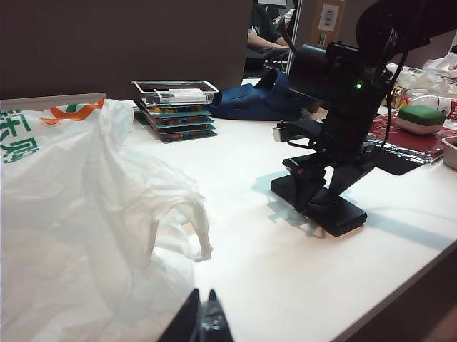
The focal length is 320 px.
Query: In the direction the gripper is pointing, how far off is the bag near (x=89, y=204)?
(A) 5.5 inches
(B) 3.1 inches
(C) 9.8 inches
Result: A
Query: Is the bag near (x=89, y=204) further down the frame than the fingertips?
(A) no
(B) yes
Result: A
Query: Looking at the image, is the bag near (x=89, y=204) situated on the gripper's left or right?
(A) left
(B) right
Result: A
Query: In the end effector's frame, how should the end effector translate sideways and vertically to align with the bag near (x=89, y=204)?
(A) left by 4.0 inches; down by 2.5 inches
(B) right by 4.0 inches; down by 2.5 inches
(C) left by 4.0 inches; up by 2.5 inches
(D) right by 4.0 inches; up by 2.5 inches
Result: A
